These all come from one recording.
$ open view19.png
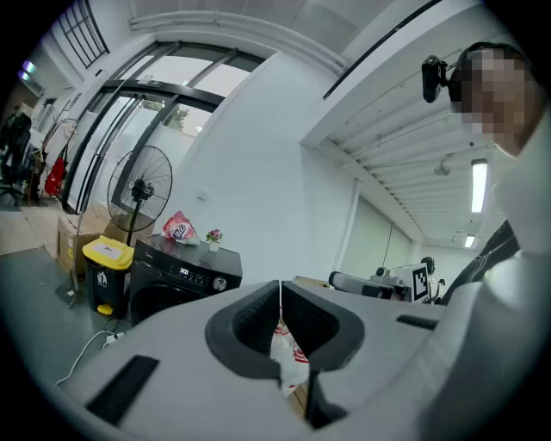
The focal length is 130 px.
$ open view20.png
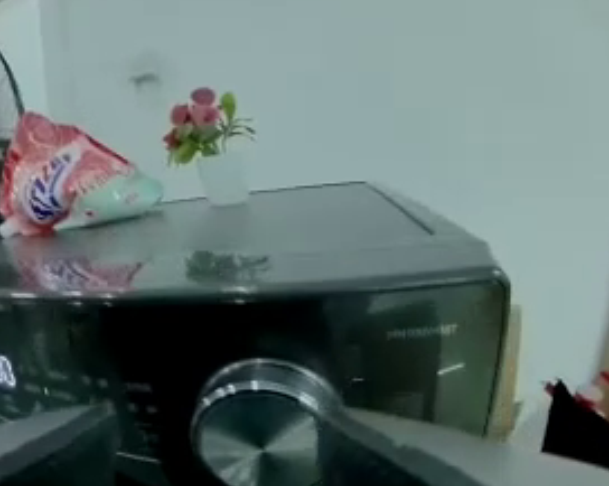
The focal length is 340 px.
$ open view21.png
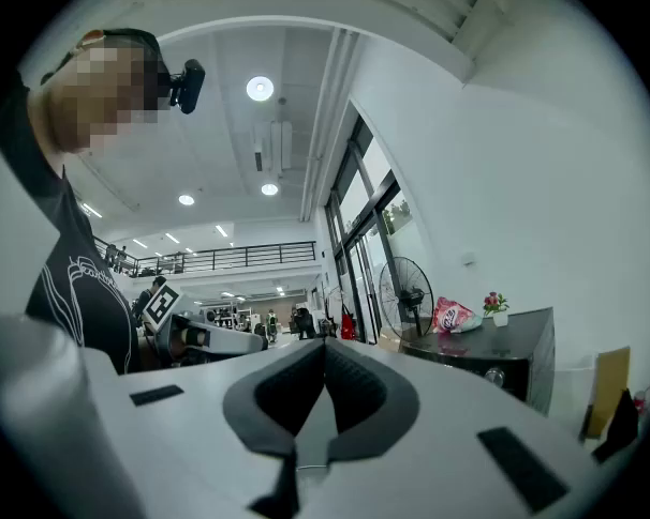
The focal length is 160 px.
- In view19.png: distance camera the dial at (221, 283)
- 0.57 m
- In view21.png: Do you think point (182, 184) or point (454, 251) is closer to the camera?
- point (454, 251)
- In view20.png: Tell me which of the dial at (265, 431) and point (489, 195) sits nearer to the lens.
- the dial at (265, 431)
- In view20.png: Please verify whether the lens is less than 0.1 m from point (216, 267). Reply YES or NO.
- NO
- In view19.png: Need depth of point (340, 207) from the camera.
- 1.92 m
